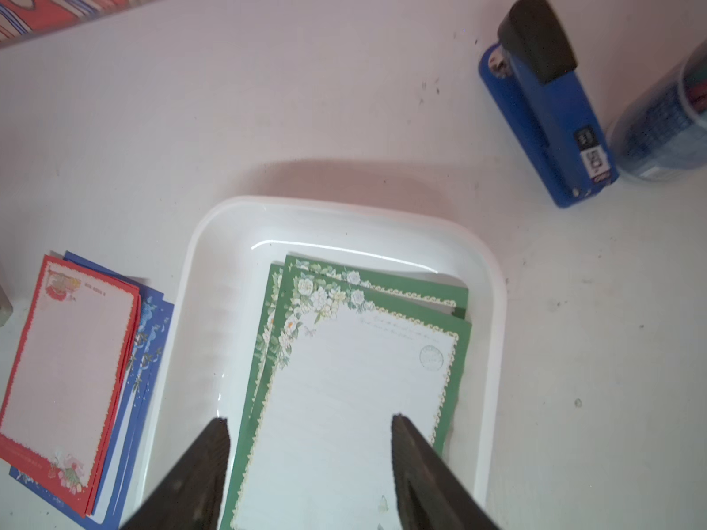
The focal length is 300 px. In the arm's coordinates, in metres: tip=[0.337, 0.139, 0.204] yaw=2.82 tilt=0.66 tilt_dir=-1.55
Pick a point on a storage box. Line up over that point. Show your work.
Storage box: at (196, 283)
Where the gripper would land: (364, 354)
Gap right in the image ≈ -0.146 m
Gap up in the image ≈ 0.060 m
Image right, in the arm's axes = (cos(yaw), sin(yaw)) = (cos(2.82), sin(2.82)) = (-0.949, 0.316)
Image up, in the arm's axes = (-sin(yaw), cos(yaw)) = (-0.316, -0.949)
Move = gap right * image right + gap up * image up = -0.146 * (-0.949, 0.316) + 0.060 * (-0.316, -0.949) = (0.120, -0.103) m
New position = tip + move = (0.337, 0.139) + (0.120, -0.103) = (0.457, 0.036) m
Length of the move = sqrt(0.120^2 + (-0.103)^2) = 0.158 m
Lined up before the move (within 0.02 m)? 0.158 >= 0.02, so no
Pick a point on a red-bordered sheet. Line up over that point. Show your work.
Red-bordered sheet: at (66, 363)
Where the gripper would land: (364, 354)
Gap right in the image ≈ -0.374 m
Gap up in the image ≈ -0.026 m
Image right, in the arm's axes = (cos(yaw), sin(yaw)) = (cos(2.82), sin(2.82)) = (-0.949, 0.316)
Image up, in the arm's axes = (-sin(yaw), cos(yaw)) = (-0.316, -0.949)
Move = gap right * image right + gap up * image up = -0.374 * (-0.949, 0.316) + (-0.026) * (-0.316, -0.949) = (0.363, -0.094) m
New position = tip + move = (0.337, 0.139) + (0.363, -0.094) = (0.700, 0.045) m
Length of the move = sqrt(0.363^2 + (-0.094)^2) = 0.375 m
Lined up before the move (within 0.02 m)? 0.375 >= 0.02, so no
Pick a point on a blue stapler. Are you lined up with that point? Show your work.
Blue stapler: at (545, 120)
Where the gripper would land: (364, 354)
Gap right in the image ≈ 0.152 m
Gap up in the image ≈ 0.181 m
Image right, in the arm's axes = (cos(yaw), sin(yaw)) = (cos(2.82), sin(2.82)) = (-0.949, 0.316)
Image up, in the arm's axes = (-sin(yaw), cos(yaw)) = (-0.316, -0.949)
Move = gap right * image right + gap up * image up = 0.152 * (-0.949, 0.316) + 0.181 * (-0.316, -0.949) = (-0.201, -0.124) m
New position = tip + move = (0.337, 0.139) + (-0.201, -0.124) = (0.136, 0.015) m
Length of the move = sqrt((-0.201)^2 + (-0.124)^2) = 0.236 m
Lined up (within 0.02 m)? 0.236 >= 0.02, so no
